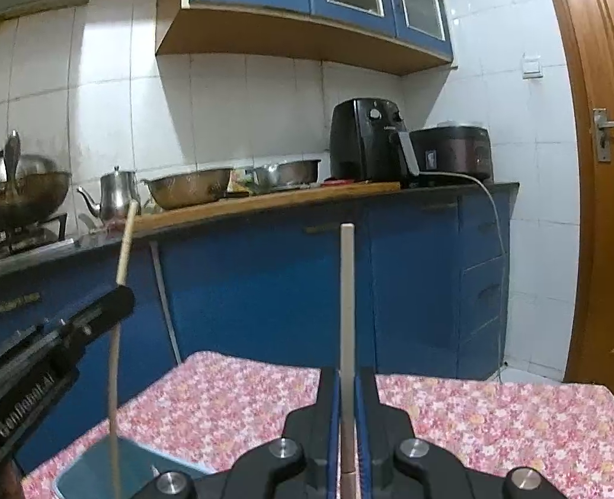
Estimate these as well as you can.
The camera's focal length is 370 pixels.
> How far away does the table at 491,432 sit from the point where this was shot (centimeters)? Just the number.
27.9
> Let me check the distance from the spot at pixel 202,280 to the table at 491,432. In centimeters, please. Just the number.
50.6
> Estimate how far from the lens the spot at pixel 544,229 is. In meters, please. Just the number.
1.164
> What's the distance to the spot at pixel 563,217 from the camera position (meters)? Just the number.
1.092
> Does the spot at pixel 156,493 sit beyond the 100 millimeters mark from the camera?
No
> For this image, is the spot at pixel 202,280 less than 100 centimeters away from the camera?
Yes
